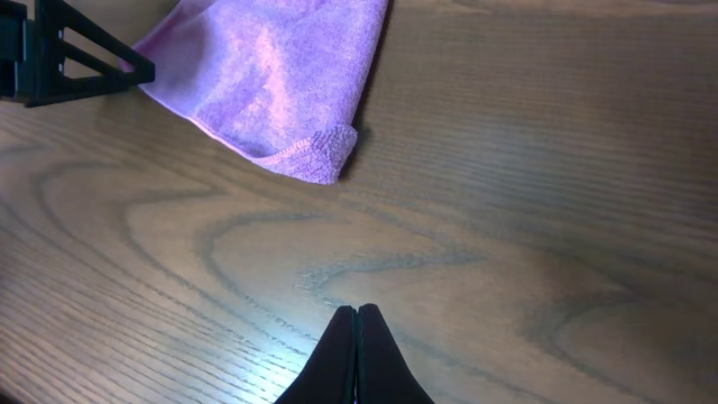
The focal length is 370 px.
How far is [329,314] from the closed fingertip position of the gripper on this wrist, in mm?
149

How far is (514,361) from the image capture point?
203 mm

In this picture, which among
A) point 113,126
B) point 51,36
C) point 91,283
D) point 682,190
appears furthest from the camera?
point 113,126

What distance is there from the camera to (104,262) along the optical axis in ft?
0.98

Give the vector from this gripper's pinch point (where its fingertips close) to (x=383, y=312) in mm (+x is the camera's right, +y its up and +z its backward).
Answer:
(17, -36, -134)

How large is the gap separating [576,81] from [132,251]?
35.2 centimetres

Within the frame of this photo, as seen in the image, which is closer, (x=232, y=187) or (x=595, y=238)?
(x=595, y=238)

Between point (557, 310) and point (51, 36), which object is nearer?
point (557, 310)

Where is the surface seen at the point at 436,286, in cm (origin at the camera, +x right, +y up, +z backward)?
(5.0, -5.3, -22.5)

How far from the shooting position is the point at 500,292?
0.706 ft

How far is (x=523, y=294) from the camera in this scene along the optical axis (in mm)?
212

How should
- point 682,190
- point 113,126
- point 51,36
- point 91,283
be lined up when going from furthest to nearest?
point 113,126 → point 91,283 → point 51,36 → point 682,190

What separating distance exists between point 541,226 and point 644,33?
147 mm

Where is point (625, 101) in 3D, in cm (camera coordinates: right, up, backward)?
(16.9, 6.2, -22.6)

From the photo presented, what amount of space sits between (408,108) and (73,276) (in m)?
0.31

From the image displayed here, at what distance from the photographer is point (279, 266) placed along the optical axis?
25.6cm

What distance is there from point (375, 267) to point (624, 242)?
5.72 inches

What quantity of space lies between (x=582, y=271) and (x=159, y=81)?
368 millimetres

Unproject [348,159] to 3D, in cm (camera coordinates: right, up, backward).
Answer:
(-0.5, 2.9, -26.5)

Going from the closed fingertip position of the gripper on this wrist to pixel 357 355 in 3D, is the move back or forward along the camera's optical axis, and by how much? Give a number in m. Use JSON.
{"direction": "back", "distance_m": 0.022}

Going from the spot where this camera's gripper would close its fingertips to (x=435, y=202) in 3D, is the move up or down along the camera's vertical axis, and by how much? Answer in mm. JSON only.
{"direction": "up", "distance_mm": 33}

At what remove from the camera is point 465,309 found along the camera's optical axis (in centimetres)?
21.8

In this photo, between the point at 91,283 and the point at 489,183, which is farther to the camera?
the point at 91,283

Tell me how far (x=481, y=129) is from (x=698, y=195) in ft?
0.41

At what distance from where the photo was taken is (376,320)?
0.267 feet

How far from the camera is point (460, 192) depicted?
0.779 feet

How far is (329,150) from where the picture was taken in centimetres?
24.0
